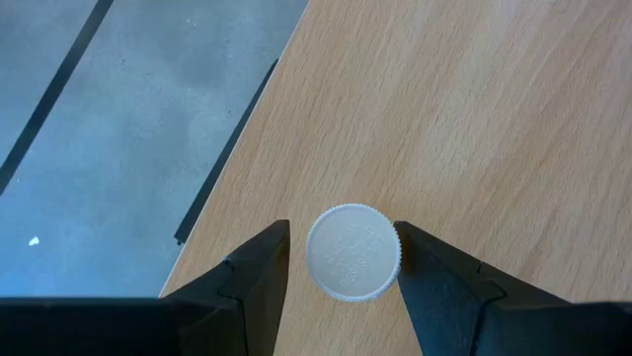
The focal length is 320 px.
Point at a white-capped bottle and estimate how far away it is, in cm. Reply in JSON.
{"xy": [353, 251], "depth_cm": 8.1}
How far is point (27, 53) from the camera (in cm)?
113.5
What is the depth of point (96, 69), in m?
1.078
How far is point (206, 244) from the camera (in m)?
0.156
